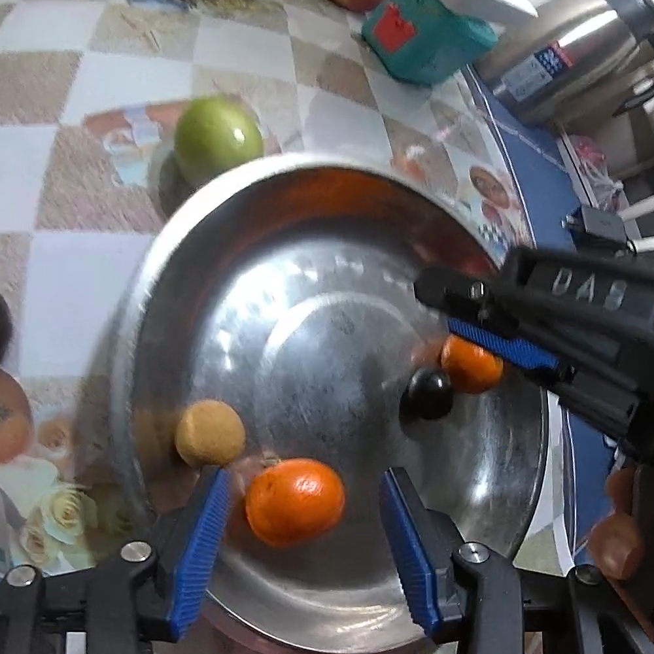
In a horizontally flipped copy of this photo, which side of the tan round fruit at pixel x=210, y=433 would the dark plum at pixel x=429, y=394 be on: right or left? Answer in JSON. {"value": "left"}
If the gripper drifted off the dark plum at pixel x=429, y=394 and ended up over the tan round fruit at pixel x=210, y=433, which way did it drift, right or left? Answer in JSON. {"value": "left"}
